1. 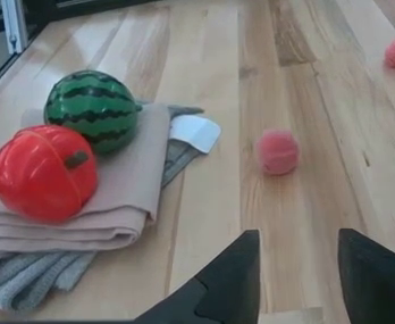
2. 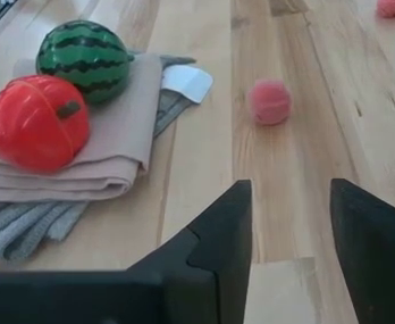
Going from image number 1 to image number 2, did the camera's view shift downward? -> Yes
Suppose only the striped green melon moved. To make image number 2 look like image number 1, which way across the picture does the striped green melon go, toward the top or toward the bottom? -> Toward the bottom
